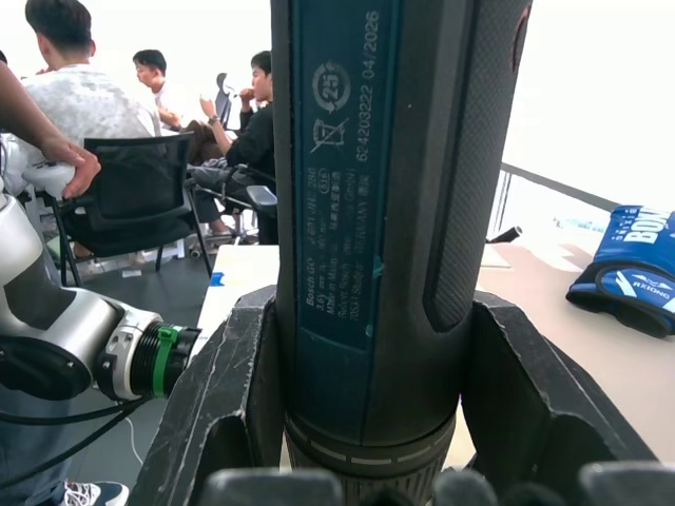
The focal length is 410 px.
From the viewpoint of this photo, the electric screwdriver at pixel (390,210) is 0.058 m away.
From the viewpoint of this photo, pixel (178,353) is 0.305 m away.
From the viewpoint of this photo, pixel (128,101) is 1.409 m away.
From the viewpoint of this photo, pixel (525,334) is 0.069 m away.
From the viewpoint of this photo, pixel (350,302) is 0.064 m away.
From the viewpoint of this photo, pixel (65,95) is 1.297 m away.
